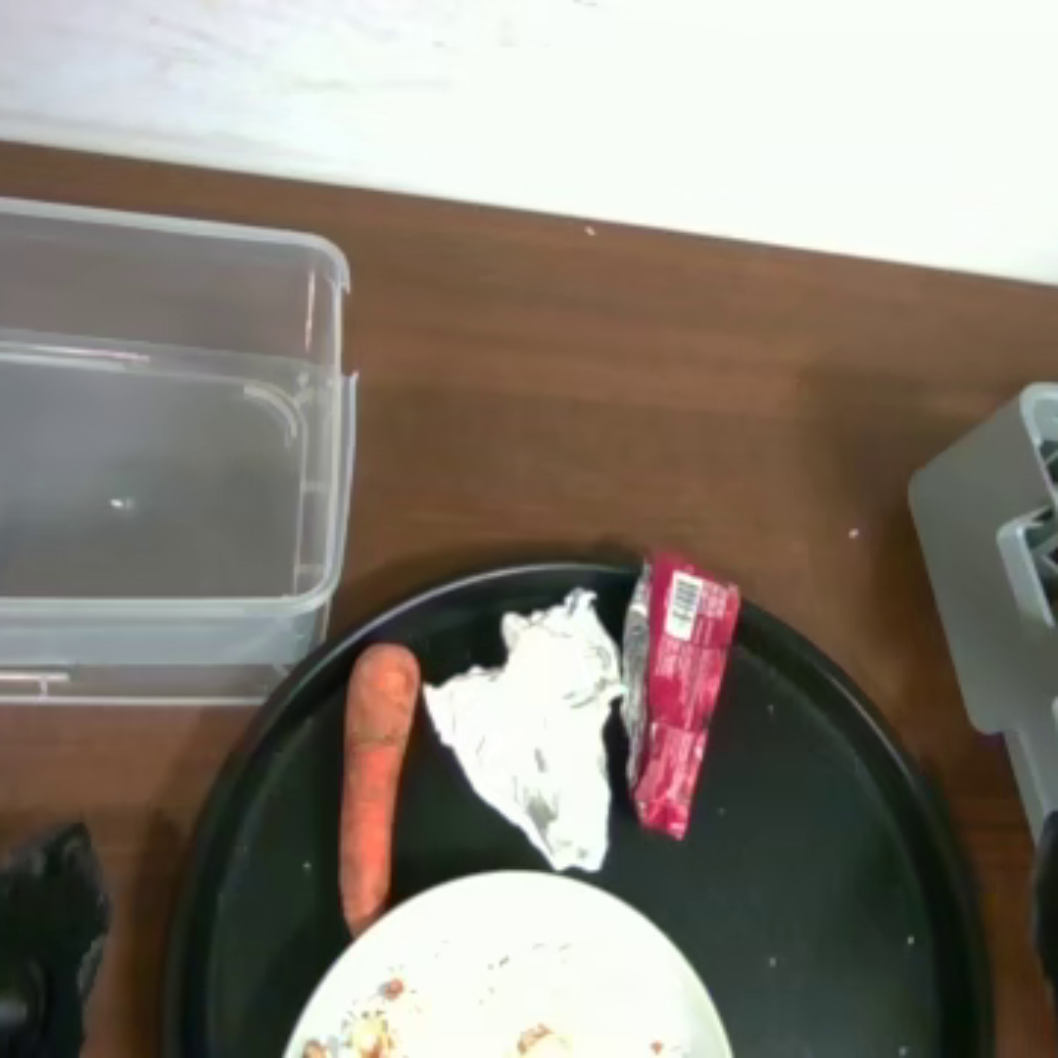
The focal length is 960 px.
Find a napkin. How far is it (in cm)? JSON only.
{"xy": [548, 771], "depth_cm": 43.6}
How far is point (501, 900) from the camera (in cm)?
40.5
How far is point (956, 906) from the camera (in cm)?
45.9
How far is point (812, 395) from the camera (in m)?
0.62
